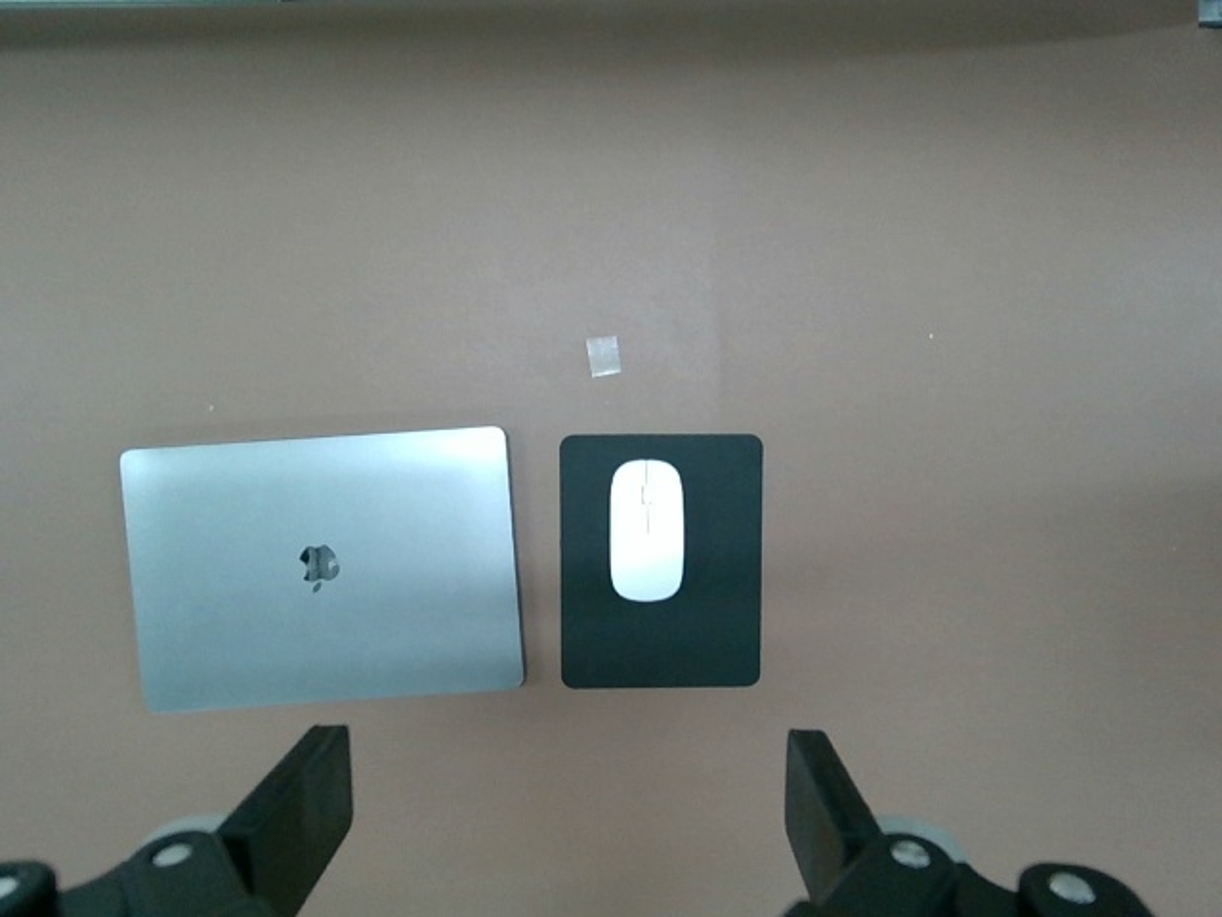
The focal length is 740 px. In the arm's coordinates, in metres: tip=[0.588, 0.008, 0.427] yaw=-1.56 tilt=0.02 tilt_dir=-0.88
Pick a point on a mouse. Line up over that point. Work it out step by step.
Mouse: at (646, 488)
Where the gripper would land: (598, 502)
Offset right in the image ≈ 0.039 m
Offset up in the image ≈ 0.011 m
Image right, in the arm's axes = (cos(yaw), sin(yaw)) = (cos(-1.56), sin(-1.56)) = (0.011, -1.000)
Image up, in the arm's axes = (-sin(yaw), cos(yaw)) = (1.000, 0.011)
Move = offset right · image right + offset up · image up = 0.039 · (0.011, -1.000) + 0.011 · (1.000, 0.011) = (0.011, -0.039) m
Target = tip + move = (0.588, 0.008) + (0.011, -0.039) = (0.599, -0.031) m
Length of the move = √(0.011² + (-0.039)²) = 0.041 m
Already lined up (within 0.02 m)? 0.041 ≥ 0.02, so no
